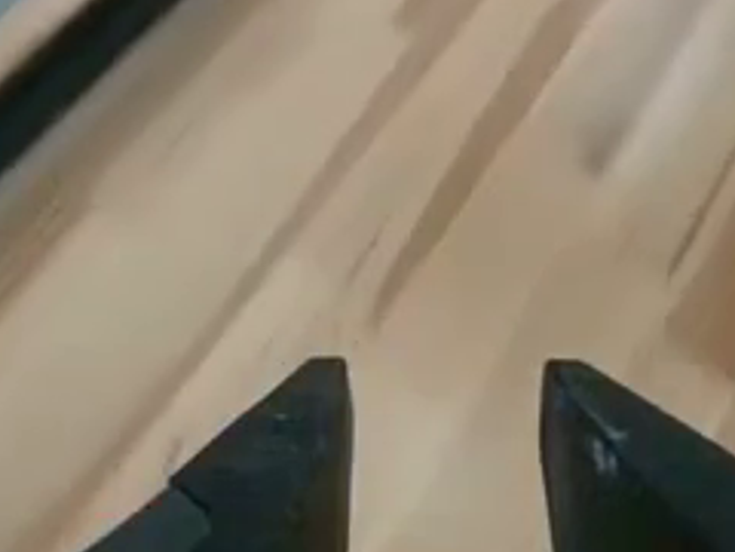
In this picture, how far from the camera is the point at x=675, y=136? roughly 446 mm
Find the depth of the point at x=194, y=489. roughly 74 mm
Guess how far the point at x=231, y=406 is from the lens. roughly 347 mm
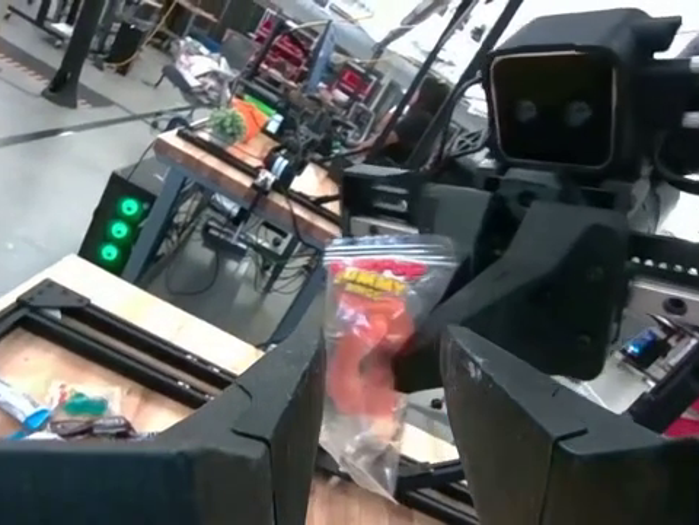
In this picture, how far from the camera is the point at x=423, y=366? roughly 123 mm
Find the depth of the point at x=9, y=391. roughly 443 mm
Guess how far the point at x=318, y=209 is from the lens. roughly 1673 mm
